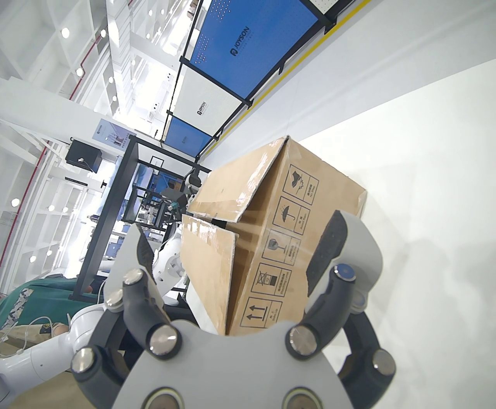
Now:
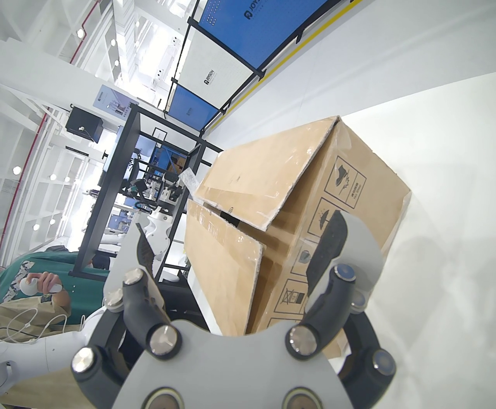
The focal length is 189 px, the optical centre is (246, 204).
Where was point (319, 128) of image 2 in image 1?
[276, 145]
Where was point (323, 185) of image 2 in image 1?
[281, 186]
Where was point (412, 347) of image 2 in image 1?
[380, 324]
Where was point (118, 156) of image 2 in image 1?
[117, 183]
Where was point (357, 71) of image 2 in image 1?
[334, 94]
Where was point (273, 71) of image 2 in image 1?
[260, 100]
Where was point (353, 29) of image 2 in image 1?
[329, 58]
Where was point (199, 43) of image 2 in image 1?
[191, 78]
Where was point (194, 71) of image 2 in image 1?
[188, 103]
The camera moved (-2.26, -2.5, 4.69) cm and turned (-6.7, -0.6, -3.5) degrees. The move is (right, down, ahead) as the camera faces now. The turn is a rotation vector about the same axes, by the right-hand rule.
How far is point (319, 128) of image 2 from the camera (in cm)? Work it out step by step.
Same point in image 1: (276, 145)
Lens distortion: small
With the camera's turn undone = (276, 145) rotated by (6.7, 0.6, 3.5) degrees = (284, 122)
Shift in x = 284 - 319 = -35 px
Pixels from centre = 284 - 246 = 38 px
Depth = (focal length · move right - pixels from centre · move ahead) / shift = (189 · (-2.26) - 38 · 4.69) / (-35) = (-427.14 - 178.22) / (-35) = -605.36 / (-35) = 17.3 cm
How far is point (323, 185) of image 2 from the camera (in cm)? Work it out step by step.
Same point in image 1: (281, 186)
Lens distortion: small
With the camera's turn undone = (281, 186) rotated by (6.7, 0.6, 3.5) degrees = (285, 166)
Shift in x = 285 - 323 = -38 px
Pixels from centre = 285 - 246 = 39 px
Depth = (focal length · move right - pixels from centre · move ahead) / shift = (189 · (-2.26) - 39 · 4.69) / (-38) = (-427.14 - 182.91) / (-38) = -610.05 / (-38) = 16.1 cm
